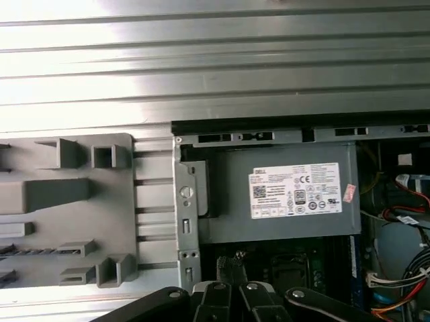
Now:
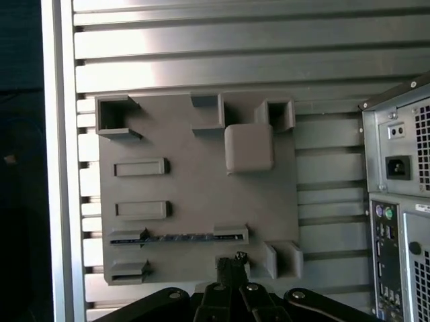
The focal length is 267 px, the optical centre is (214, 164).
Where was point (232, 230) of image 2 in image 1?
[73, 246]
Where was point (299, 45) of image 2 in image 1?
[141, 95]
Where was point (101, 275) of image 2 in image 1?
out of view
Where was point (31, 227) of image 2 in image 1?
out of view
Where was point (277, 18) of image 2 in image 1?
[123, 73]
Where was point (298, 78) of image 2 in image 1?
[140, 122]
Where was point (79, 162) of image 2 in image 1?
out of view
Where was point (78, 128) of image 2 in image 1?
out of view
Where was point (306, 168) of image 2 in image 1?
[144, 195]
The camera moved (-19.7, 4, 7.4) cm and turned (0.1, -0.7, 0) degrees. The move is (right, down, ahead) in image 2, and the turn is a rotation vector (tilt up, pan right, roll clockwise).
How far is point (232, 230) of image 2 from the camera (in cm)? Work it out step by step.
Same point in image 1: (73, 246)
Lens distortion: small
Corrected for the turn = (73, 246) rotated by (-0.1, 0.7, 0) degrees = (77, 246)
Disparity in x = 77 - 232 = -155 px
Pixels from centre = 77 - 214 = -137 px
Depth = (focal length * move right - pixels from centre * move ahead) / disparity = (267 * (-19.7) - (-137) * 7.4) / (-155) = (-5259.9 - (-1013.8)) / (-155) = -4246.1 / (-155) = 27.4 cm
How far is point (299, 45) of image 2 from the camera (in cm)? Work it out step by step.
Same point in image 1: (141, 95)
Lens distortion: small
Corrected for the turn = (141, 95) rotated by (-0.1, 0.7, 0) degrees = (145, 96)
Disparity in x = 145 - 299 = -154 px
Pixels from centre = 145 - 214 = -69 px
Depth = (focal length * move right - pixels from centre * move ahead) / disparity = (267 * (-19.7) - (-69) * 7.4) / (-154) = (-5259.9 - (-510.6)) / (-154) = -4749.3 / (-154) = 30.8 cm
